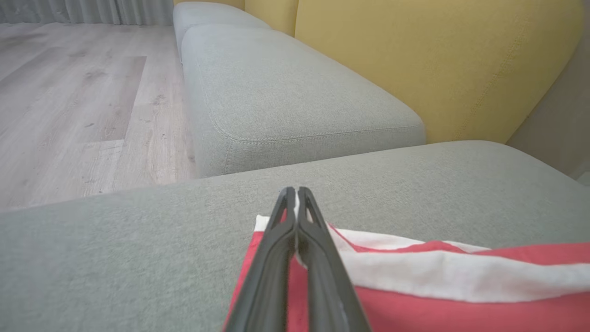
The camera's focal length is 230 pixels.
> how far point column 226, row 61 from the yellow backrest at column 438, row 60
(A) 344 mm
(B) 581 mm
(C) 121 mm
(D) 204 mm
B
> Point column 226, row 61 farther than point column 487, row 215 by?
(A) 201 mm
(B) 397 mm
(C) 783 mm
B
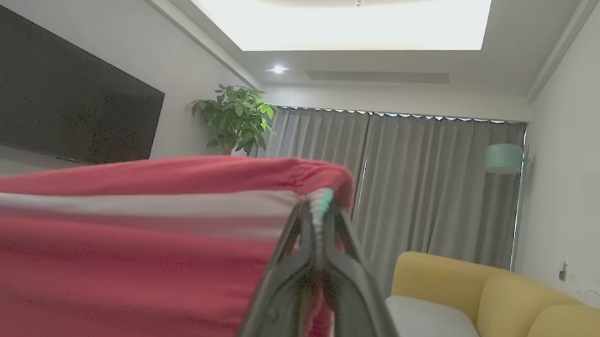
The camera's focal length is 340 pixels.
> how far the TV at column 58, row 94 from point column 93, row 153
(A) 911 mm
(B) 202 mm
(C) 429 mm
C
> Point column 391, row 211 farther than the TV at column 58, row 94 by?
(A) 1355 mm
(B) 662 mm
A
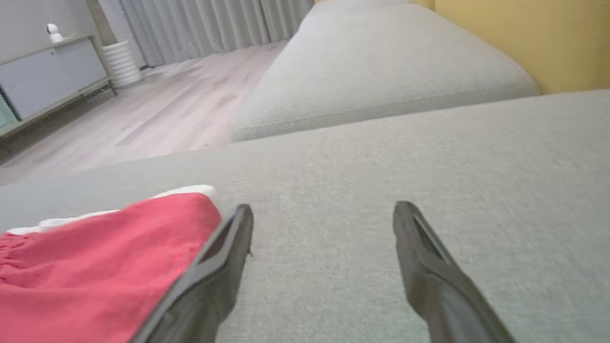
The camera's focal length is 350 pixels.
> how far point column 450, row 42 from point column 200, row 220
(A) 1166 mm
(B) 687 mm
B
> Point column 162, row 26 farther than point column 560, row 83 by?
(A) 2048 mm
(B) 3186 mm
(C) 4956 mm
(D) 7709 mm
B
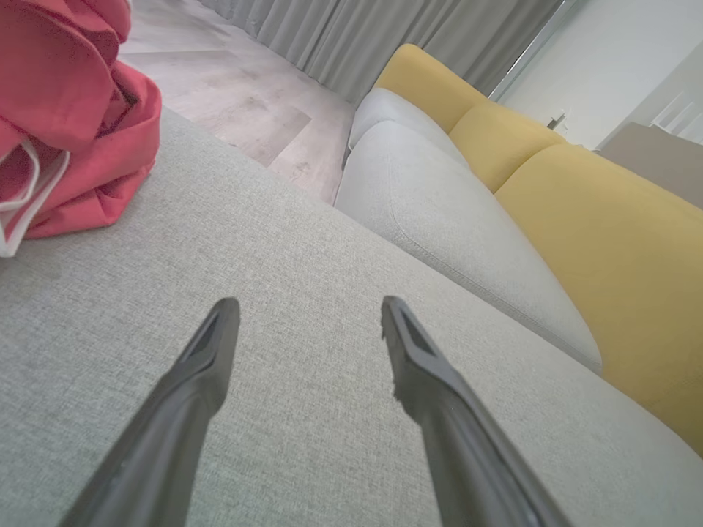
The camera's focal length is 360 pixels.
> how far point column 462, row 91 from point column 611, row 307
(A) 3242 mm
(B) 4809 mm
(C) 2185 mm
C
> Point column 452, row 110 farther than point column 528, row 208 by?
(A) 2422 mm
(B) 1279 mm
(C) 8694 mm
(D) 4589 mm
B
